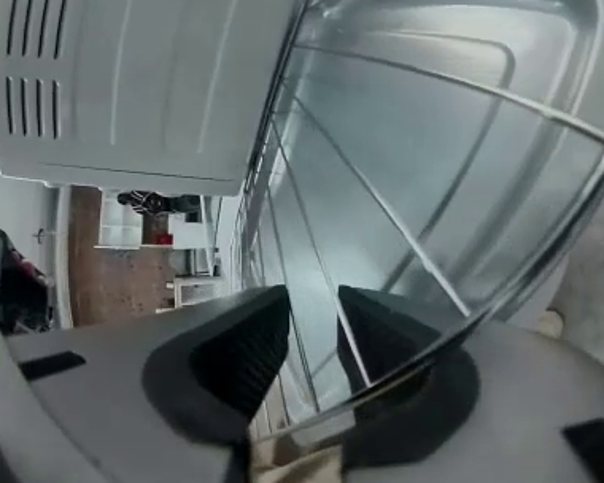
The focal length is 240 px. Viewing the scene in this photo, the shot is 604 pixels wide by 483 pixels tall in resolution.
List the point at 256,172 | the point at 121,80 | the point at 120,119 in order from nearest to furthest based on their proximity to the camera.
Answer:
the point at 121,80 < the point at 120,119 < the point at 256,172

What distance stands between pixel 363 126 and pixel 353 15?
8.0 cm

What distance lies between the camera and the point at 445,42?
6.5cm

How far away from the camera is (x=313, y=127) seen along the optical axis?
16.1 centimetres

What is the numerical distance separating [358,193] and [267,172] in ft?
0.424

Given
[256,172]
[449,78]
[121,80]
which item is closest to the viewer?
[449,78]

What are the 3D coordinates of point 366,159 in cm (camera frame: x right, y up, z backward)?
(3.5, 4.2, -11.9)

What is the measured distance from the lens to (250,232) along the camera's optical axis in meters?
0.275

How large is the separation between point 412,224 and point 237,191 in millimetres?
191

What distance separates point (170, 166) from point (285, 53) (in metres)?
0.145

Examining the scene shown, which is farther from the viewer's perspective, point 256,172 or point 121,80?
point 256,172

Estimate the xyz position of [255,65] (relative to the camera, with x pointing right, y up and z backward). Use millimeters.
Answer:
(-41, 140, -159)

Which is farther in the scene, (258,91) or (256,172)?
(256,172)

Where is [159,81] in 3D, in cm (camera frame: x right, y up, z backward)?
(-11.2, 11.3, -14.0)

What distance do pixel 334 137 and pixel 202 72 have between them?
11.8 centimetres

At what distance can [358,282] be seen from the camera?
0.465 feet

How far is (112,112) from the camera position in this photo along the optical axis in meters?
0.141

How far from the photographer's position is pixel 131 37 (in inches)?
4.26

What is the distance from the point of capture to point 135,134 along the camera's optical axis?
6.38 inches

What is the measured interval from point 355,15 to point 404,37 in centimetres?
5.3

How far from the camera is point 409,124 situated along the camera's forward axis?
0.304ft

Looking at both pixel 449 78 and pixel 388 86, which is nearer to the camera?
pixel 449 78

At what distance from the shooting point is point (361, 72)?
4.39 inches
